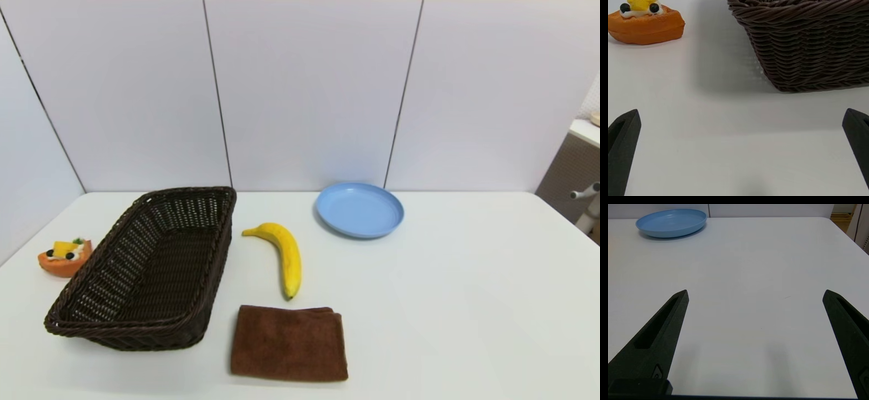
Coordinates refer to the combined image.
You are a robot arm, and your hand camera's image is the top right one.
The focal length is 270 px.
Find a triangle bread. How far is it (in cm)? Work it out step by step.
Pixel: (643, 21)
Endpoints: (630, 43), (660, 4)
Span in pixels = √((660 − 630)² + (43 − 4)²) = 49 px
Actual span ≈ 6.9 cm
Distance = focal length × actual span / span in pixels = 270 × 6.9 / 49 = 38.0 cm
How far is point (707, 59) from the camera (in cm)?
33.8
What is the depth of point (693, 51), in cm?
35.6
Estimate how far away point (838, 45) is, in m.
0.222
